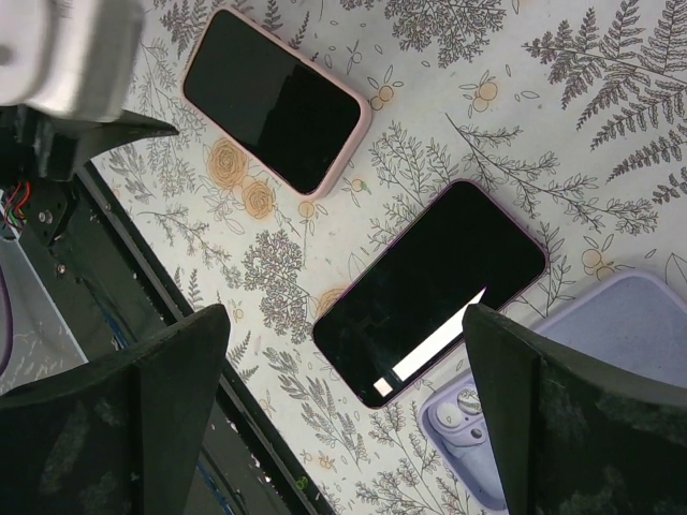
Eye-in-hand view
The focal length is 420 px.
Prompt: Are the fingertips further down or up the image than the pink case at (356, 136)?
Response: down

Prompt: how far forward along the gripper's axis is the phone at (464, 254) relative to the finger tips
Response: roughly 7.5 centimeters

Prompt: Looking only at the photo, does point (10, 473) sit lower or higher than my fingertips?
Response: lower

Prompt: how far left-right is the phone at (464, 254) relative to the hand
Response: right 6.8 centimeters

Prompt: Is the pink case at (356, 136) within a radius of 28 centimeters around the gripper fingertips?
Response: yep

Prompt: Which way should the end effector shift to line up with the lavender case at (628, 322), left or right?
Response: right

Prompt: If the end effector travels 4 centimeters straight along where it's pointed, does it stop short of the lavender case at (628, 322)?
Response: nope

